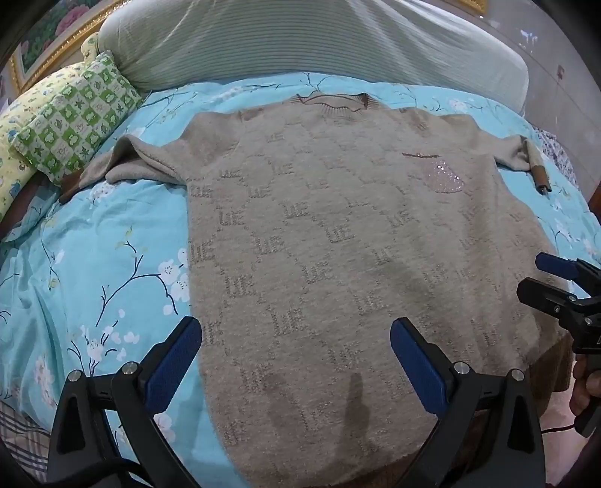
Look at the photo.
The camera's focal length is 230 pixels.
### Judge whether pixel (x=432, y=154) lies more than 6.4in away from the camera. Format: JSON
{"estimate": true}

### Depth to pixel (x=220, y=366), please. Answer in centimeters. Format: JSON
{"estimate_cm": 15.6}

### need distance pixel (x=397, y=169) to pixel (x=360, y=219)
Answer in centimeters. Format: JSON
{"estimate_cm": 12.1}

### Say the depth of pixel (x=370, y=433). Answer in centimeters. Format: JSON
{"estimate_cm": 12.6}

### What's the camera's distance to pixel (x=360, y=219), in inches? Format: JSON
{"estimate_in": 9.4}

